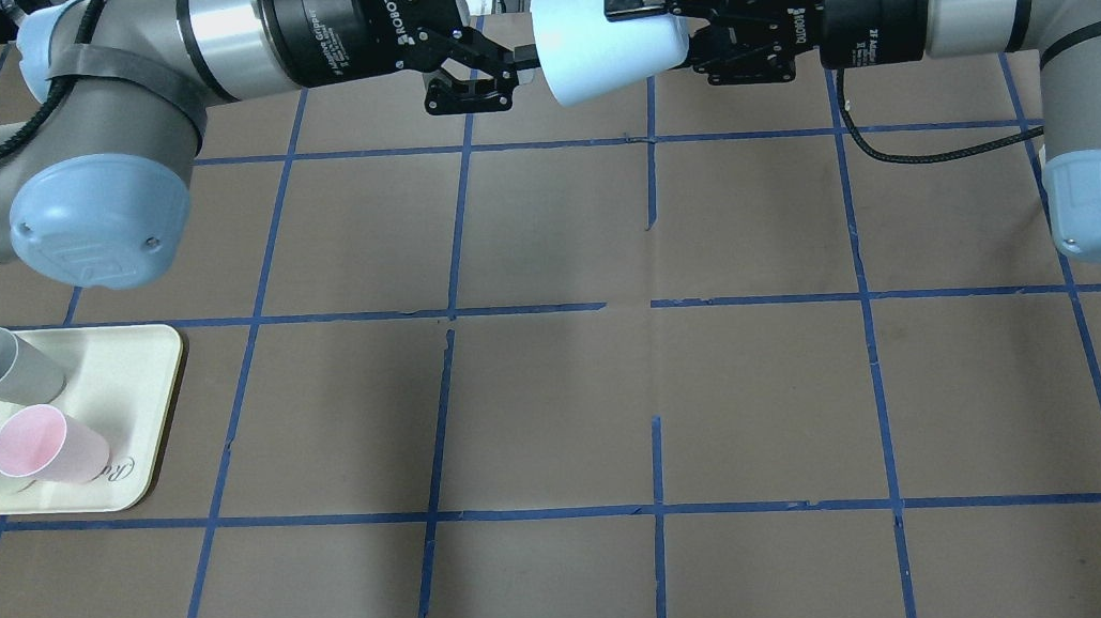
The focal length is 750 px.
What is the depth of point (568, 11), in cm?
45.0
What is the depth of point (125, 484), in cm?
82.8
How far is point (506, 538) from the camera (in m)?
0.781
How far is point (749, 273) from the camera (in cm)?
89.9
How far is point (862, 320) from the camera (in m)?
0.864
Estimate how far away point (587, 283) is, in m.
0.903
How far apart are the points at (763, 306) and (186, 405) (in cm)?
68.1
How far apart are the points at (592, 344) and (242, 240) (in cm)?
47.8
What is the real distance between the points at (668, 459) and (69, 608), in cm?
64.4
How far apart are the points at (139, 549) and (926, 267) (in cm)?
93.2
